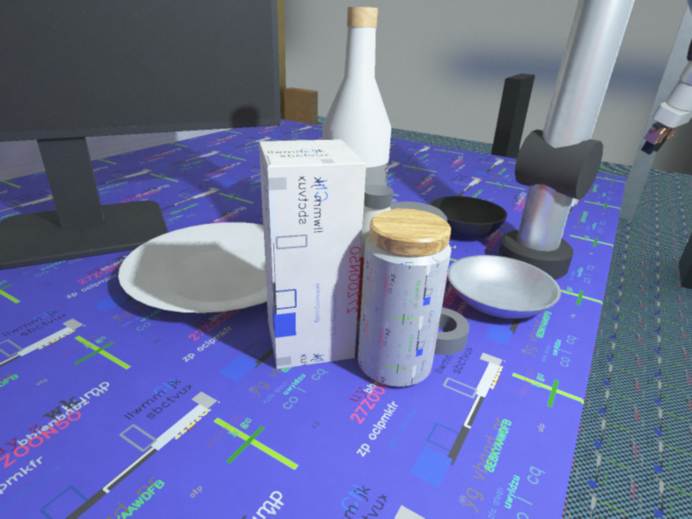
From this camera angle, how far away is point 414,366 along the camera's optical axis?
1.281 ft

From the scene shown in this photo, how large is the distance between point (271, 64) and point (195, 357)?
45.0 cm

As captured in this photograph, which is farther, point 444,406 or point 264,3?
point 264,3

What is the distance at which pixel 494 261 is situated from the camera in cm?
57.5

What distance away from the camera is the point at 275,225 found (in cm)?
35.2

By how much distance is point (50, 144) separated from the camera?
0.599 m

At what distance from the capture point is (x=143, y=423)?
0.359m

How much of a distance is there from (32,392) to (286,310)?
0.226m

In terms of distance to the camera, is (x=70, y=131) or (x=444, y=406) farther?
(x=70, y=131)

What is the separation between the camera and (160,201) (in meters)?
0.783

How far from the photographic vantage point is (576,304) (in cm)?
53.8

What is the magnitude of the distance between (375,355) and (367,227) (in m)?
0.117

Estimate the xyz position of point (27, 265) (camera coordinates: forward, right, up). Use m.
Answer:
(0.568, -0.401, -0.007)

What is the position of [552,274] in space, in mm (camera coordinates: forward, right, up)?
(579, 265, -19)

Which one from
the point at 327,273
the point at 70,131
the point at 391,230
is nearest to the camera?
the point at 391,230

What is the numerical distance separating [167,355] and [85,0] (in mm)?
442

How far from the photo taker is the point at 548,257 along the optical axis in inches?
22.46

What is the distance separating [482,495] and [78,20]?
66.1 cm

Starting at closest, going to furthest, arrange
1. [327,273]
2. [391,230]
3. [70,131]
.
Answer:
1. [391,230]
2. [327,273]
3. [70,131]

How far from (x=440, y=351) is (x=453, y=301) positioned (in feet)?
0.341

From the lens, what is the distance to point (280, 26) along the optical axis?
185.7 cm

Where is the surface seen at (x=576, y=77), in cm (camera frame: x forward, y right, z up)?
(49.7, 25.4, 20.1)

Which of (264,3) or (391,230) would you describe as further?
(264,3)
